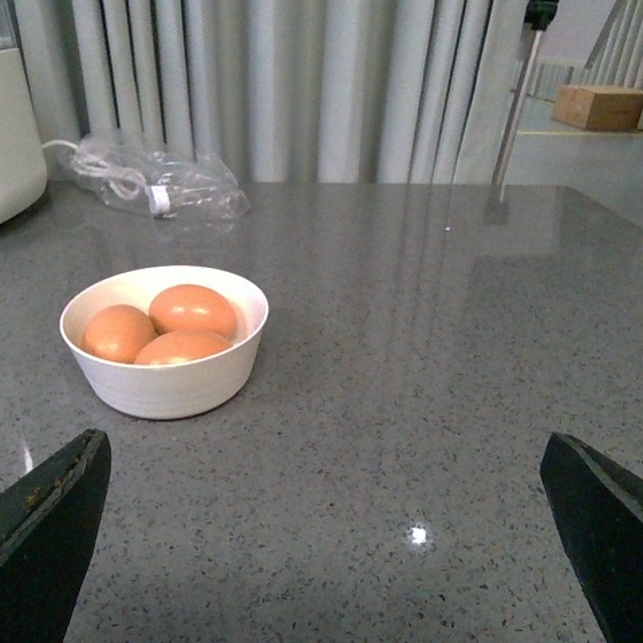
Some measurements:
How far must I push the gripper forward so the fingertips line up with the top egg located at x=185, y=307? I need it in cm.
The approach-axis offset between the TCP and the top egg located at x=185, y=307 is 21.4 cm.
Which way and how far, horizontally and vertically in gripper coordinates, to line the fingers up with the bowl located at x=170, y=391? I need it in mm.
To line the gripper up with the bowl located at x=170, y=391 in its own frame, it should move 61 mm to the left and 94 mm down.
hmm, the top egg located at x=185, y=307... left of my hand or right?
To bring the tool in line with the top egg located at x=185, y=307, nudge it left.
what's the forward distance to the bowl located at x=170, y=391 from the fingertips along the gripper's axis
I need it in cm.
Ignoring sideways offset, the bowl located at x=170, y=391 is ahead of the fingertips along the tool axis by 14.3 cm.
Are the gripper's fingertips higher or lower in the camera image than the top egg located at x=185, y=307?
In the camera image, the gripper's fingertips appear lower than the top egg located at x=185, y=307.
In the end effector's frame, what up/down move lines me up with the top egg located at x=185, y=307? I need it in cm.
The up/down offset of the top egg located at x=185, y=307 from the tool axis, in the gripper frame, is 8.3 cm down.
